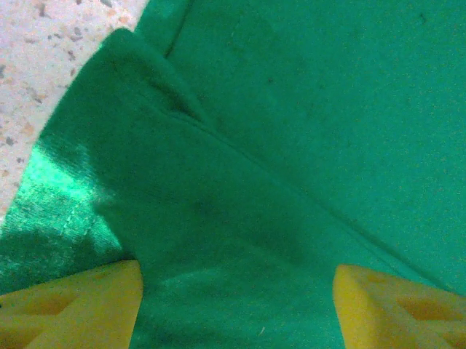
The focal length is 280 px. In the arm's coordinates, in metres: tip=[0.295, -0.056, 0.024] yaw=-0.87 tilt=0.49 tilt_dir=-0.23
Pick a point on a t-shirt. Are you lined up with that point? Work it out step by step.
T-shirt: pixel (305, 131)
Where the gripper would land: (225, 263)
Gap right in the picture ≈ 0.033 m
Gap up in the picture ≈ 0.047 m
Picture right, in the arm's axes = (cos(yaw), sin(yaw)) = (cos(-0.87), sin(-0.87)) = (0.645, -0.764)
Picture up, in the arm's axes = (-sin(yaw), cos(yaw)) = (0.764, 0.645)
Move = gap right × picture right + gap up × picture up = 0.033 × (0.645, -0.764) + 0.047 × (0.764, 0.645) = (0.057, 0.005) m
Goal = tip + move = (0.295, -0.056) + (0.057, 0.005) = (0.352, -0.051) m
Distance to move = √(0.057² + 0.005²) = 0.057 m
Lined up (within 0.02 m)? 0.057 ≥ 0.02, so no
